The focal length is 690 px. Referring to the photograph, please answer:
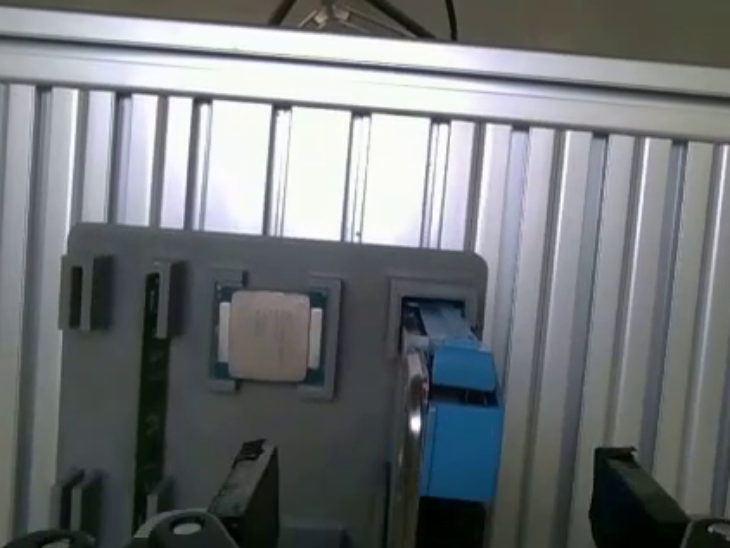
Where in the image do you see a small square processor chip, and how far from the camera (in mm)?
(267, 336), 322 mm

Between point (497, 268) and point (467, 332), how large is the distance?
0.12 meters

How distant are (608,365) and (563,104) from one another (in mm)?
132

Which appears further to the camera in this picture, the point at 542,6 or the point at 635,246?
the point at 542,6

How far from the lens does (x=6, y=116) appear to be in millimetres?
340

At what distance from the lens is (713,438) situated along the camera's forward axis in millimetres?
342

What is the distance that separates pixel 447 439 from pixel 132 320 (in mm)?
202

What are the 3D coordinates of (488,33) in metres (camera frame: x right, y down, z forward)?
(0.200, -0.388, 1.091)

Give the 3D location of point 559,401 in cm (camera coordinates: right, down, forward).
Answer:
(9.7, 6.4, 34.2)

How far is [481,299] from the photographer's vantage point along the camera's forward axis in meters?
0.34

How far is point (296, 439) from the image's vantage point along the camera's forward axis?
0.34 m

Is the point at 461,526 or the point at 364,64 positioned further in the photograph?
the point at 364,64

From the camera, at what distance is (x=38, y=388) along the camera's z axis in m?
0.34

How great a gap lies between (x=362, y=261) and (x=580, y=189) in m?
0.11

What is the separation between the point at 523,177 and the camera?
13.28 inches

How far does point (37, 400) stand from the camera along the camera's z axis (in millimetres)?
346

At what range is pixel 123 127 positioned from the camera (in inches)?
13.45
